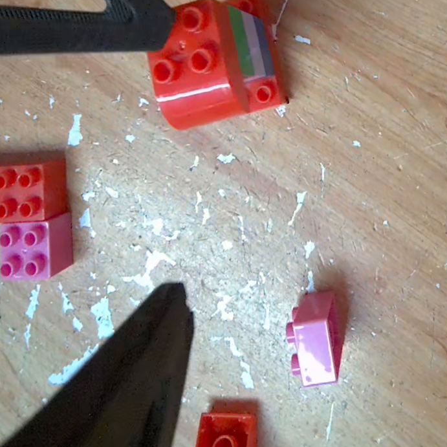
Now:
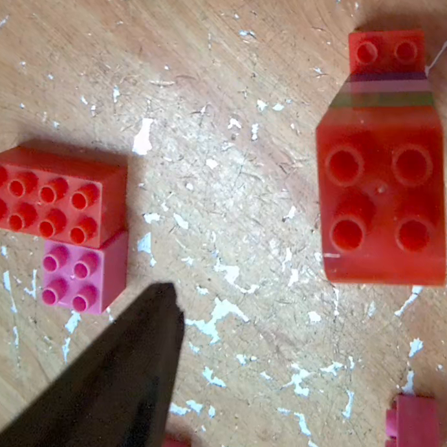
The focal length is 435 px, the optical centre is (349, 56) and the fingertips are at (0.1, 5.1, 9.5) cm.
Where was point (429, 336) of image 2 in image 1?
[318, 236]
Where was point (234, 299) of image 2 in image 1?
[162, 248]
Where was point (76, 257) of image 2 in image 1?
[26, 230]
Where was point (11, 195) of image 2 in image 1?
out of view
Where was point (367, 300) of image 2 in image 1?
[265, 219]
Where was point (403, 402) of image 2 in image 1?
[307, 301]
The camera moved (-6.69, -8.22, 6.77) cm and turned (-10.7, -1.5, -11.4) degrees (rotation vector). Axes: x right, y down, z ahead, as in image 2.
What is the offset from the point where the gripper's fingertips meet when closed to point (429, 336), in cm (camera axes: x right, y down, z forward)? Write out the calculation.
Match in image 1: (318, 236)
Lens distortion: small
Without the rotation = (318, 236) rotated by (10.7, 1.5, 11.4) degrees = (306, 139)
Disparity in y = 139 - 336 = -197 px
Pixels from centre = 139 - 56 = 83 px
Depth = (focal length * move down - pixels from centre * move ahead) / disparity = (435 * (-8.22) - 83 * 6.77) / (-197) = (-3575.7 - 561.91) / (-197) = -4137.61 / (-197) = 21.0 cm
Right of the camera ~ 3.9 cm
Down from the camera ~ 12.7 cm
From the fingertips = (right, down, depth) - fingertips = (3.9, 12.7, 21.0) - (0.1, 5.1, 9.5) = (3.8, 7.6, 11.5) cm
Between the fingers? no
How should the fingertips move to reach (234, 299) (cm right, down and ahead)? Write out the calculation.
Match in image 1: (162, 248)
Lens distortion: small
Without the rotation = (162, 248) rotated by (10.7, 1.5, 11.4) degrees = (161, 120)
Disparity in y = 120 - 299 = -179 px
Pixels from centre = 120 - 56 = 64 px
Depth = (focal length * move down - pixels from centre * move ahead) / disparity = (435 * (-8.22) - 64 * 6.77) / (-179) = (-3575.7 - 433.28) / (-179) = -4008.98 / (-179) = 22.4 cm
Right of the camera ~ -5.9 cm
Down from the camera ~ 11.7 cm
From the fingertips = (right, down, depth) - fingertips = (-5.9, 11.7, 22.4) - (0.1, 5.1, 9.5) = (-6.0, 6.6, 12.9) cm
Between the fingers? no
